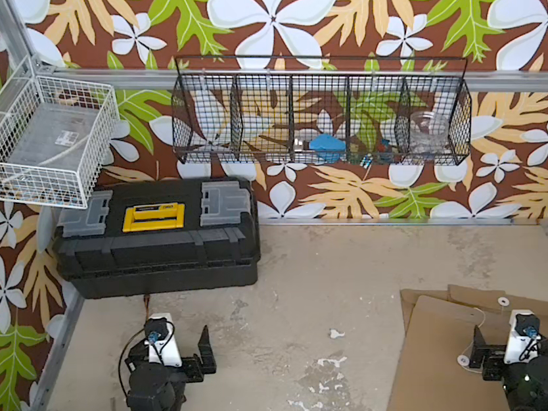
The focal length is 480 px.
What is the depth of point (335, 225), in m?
1.24
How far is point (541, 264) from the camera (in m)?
1.15
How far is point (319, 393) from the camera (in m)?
0.94
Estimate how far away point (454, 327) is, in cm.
102.5
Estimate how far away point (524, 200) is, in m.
1.22
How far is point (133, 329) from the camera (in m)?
1.03
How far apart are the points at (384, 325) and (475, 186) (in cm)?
43.8
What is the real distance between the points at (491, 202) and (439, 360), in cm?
47.6
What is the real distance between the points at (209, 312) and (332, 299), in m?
0.27
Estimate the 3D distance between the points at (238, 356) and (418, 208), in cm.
59.8
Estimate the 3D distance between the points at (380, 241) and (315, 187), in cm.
21.1
